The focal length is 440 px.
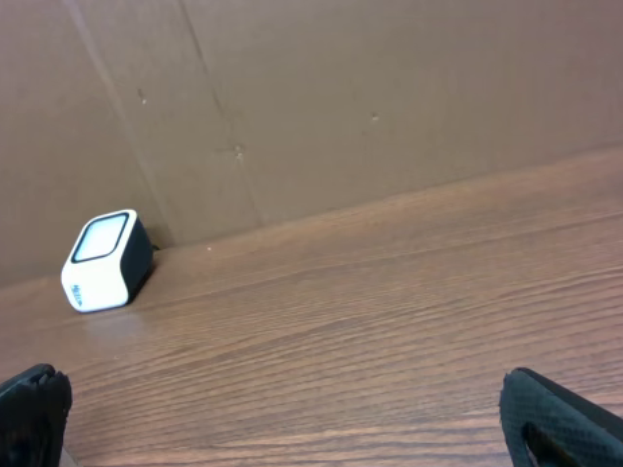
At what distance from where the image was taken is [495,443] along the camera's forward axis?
0.875 feet

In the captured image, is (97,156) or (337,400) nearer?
(337,400)

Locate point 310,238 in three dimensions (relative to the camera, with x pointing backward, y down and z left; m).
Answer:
(-0.579, 0.007, 0.002)

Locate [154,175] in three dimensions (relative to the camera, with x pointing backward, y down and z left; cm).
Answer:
(-63.7, -8.6, 23.4)

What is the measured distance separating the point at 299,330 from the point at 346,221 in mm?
217

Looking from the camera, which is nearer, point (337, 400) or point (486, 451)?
point (486, 451)

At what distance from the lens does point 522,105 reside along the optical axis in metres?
0.557

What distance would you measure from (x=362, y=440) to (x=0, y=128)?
0.660m

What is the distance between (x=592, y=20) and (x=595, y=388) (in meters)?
0.434

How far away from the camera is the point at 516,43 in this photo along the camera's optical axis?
524 mm

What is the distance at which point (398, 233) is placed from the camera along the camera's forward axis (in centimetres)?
52.8

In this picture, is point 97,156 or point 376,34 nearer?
point 376,34

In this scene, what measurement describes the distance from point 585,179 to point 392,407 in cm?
38.5

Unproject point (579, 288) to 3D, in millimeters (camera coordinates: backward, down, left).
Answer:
(-363, 45, -218)

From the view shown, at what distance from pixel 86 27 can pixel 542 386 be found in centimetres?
64.0

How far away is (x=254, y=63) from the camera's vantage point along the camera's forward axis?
55.4 centimetres

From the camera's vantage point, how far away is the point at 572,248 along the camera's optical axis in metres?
0.412

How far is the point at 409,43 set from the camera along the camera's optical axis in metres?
0.531

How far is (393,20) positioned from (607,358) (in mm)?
416

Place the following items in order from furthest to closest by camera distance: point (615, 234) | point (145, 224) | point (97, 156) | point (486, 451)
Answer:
1. point (145, 224)
2. point (97, 156)
3. point (615, 234)
4. point (486, 451)

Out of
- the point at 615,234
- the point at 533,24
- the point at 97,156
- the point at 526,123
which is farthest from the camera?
the point at 97,156

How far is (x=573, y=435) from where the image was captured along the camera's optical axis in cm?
7.4

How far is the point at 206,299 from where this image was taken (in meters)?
0.515
